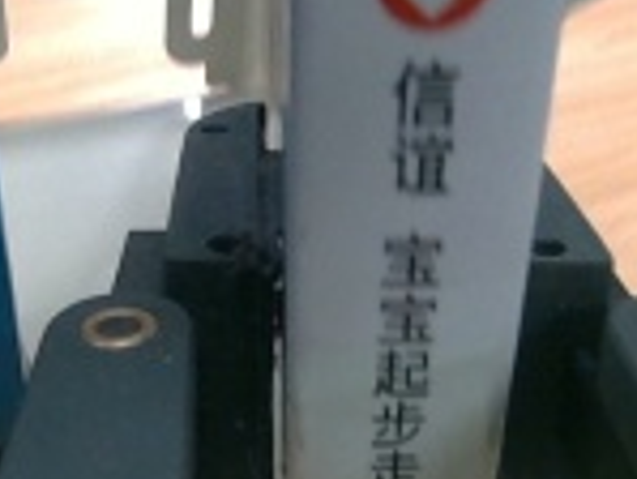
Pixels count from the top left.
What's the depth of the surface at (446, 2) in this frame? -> About 57 mm
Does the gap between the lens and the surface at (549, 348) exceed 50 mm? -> Yes
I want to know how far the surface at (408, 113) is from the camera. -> About 61 mm
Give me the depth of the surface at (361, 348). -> About 72 mm
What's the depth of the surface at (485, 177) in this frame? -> About 64 mm
